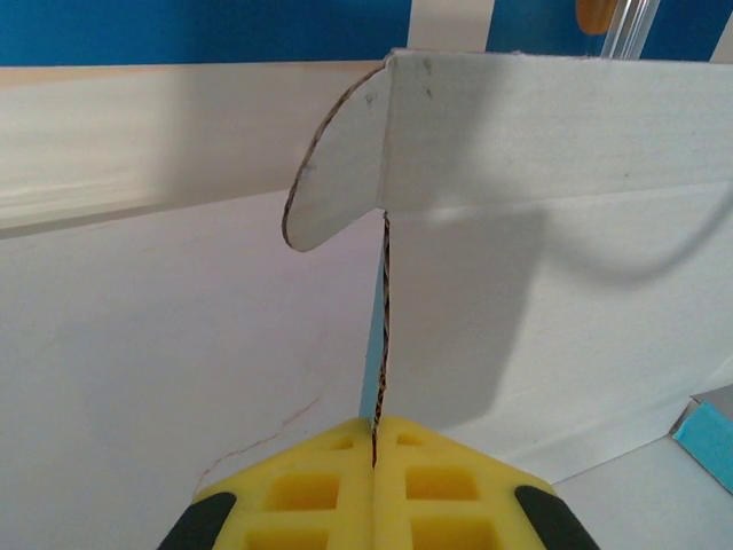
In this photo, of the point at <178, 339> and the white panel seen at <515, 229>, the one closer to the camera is the white panel seen at <515, 229>.
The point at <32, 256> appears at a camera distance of 35.4 cm.
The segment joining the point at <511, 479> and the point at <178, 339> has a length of 26.6 cm.
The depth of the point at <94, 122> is 39.0 cm.
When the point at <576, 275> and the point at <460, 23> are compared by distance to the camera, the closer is the point at <576, 275>.
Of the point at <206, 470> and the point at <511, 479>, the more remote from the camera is the point at <206, 470>.
